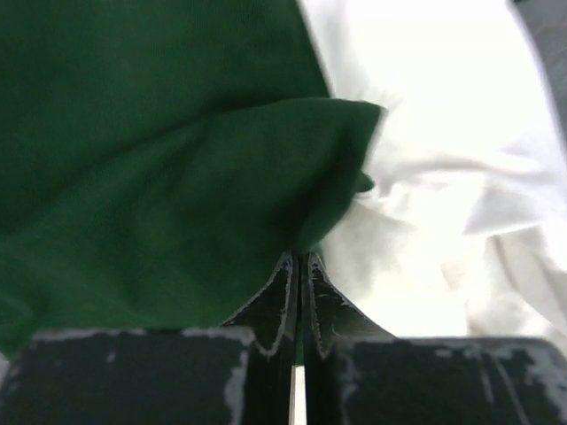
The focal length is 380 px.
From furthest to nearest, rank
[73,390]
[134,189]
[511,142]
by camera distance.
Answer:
[511,142], [134,189], [73,390]

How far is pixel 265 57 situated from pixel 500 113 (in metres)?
0.116

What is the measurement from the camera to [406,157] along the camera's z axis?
0.573ft

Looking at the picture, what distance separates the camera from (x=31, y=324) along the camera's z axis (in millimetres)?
168

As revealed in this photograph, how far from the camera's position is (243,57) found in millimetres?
161

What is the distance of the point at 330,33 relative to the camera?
0.161m

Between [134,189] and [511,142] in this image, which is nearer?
[134,189]

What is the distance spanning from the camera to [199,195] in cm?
16.2

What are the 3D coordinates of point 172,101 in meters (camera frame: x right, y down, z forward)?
(-0.045, -0.046, 0.160)

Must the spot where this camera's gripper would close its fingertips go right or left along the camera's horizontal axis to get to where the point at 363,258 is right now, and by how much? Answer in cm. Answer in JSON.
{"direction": "right", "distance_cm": 3.2}

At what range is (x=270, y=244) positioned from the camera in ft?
0.558

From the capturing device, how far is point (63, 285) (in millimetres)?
162

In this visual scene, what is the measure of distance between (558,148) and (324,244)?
0.137m

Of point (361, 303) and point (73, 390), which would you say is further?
point (361, 303)

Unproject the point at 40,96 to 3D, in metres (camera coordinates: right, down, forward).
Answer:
(-0.092, -0.044, 0.150)

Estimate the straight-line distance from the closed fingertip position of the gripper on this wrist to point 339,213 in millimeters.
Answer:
28

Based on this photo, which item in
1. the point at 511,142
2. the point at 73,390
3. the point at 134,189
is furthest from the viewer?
the point at 511,142

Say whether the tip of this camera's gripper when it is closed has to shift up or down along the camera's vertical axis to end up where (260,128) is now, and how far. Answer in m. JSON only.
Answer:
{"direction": "up", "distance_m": 0.053}

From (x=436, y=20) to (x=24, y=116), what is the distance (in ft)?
0.568

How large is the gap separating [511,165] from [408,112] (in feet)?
0.195

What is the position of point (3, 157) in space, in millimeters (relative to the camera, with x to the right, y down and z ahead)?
(-107, -21, 152)

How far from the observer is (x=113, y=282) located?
16.4 centimetres

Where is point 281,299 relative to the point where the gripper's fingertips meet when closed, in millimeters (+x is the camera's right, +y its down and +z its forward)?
(-8, 3, -53)

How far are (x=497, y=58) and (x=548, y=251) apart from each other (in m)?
0.094

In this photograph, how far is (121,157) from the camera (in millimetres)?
157
